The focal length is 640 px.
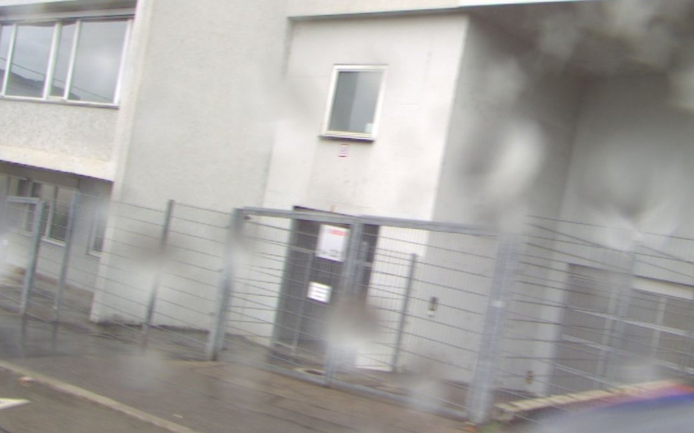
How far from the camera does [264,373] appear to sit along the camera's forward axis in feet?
28.0

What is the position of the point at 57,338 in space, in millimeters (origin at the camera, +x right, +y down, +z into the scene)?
(-4846, 2035, 11760)

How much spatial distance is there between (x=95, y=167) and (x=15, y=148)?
13.6 ft

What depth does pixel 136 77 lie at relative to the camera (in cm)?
1347

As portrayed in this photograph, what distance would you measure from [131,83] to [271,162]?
3101 mm

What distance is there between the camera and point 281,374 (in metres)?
8.54

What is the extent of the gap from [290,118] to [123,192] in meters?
3.74

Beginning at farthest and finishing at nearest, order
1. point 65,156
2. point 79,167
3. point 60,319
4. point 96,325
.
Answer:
point 65,156 > point 79,167 > point 96,325 > point 60,319

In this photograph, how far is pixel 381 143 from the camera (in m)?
12.9

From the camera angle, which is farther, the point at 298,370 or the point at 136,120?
the point at 136,120

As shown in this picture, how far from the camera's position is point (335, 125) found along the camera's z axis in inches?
545

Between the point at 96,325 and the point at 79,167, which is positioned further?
the point at 79,167

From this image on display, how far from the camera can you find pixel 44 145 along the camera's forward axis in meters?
16.2

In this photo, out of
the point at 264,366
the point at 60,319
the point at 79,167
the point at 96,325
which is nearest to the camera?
the point at 264,366

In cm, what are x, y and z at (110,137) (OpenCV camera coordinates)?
(-482, -153, 1458)

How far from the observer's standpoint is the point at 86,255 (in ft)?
59.3

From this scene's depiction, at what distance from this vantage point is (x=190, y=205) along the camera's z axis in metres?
14.0

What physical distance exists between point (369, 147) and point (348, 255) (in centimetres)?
541

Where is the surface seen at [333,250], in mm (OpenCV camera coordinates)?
(-150, 417, 8182)

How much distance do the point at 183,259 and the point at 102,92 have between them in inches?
480

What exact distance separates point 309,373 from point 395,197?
4654 mm

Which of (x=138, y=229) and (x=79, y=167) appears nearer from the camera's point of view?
(x=138, y=229)

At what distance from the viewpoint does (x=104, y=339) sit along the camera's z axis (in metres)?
10.7
